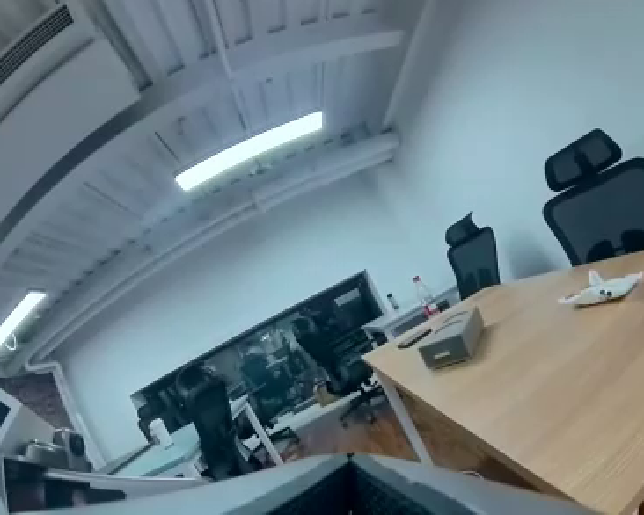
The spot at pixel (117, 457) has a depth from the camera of 2.644 metres.
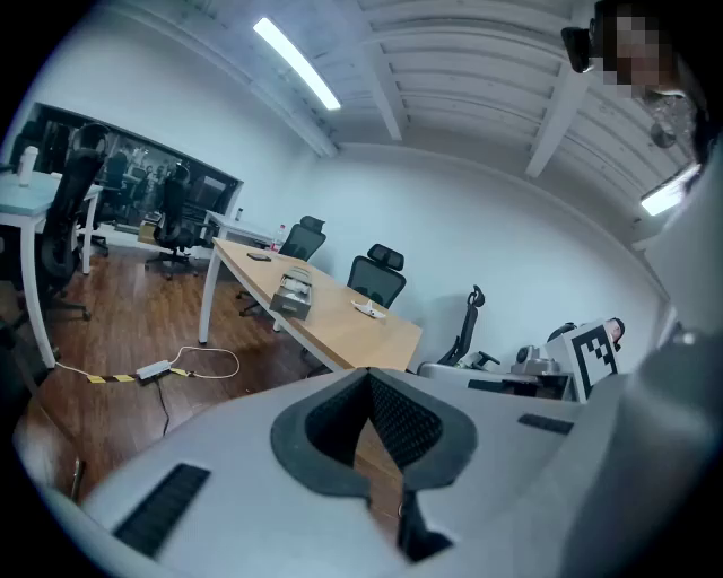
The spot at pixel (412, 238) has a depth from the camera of 1.912 metres.
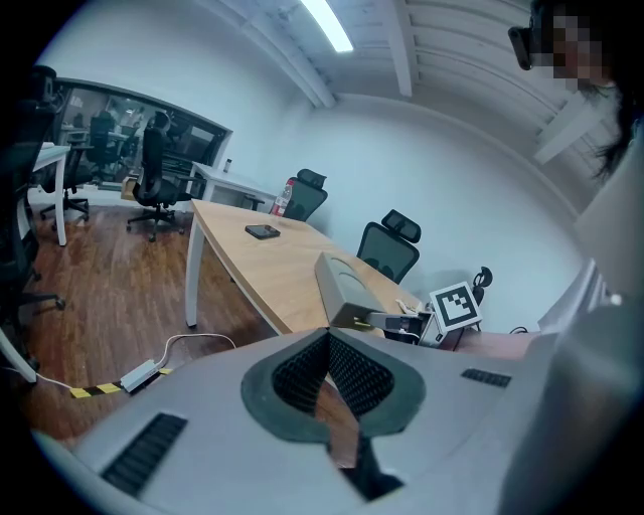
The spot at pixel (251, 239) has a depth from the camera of 0.457 metres.
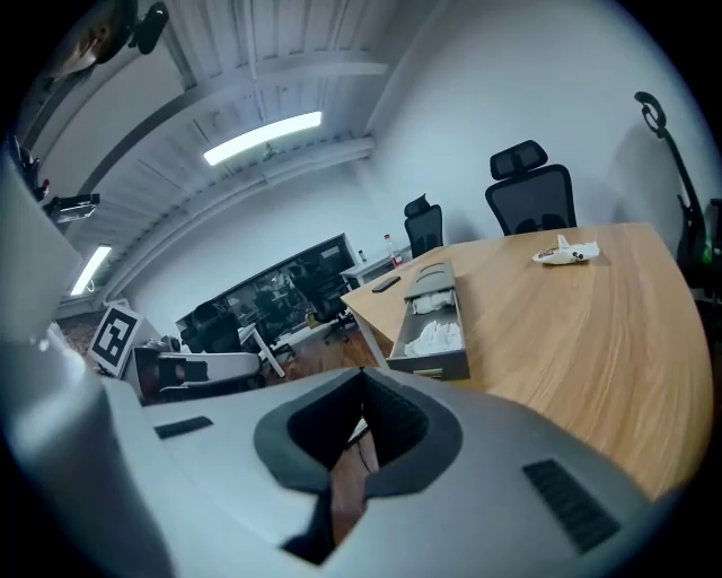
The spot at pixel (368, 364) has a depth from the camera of 1.492 metres.
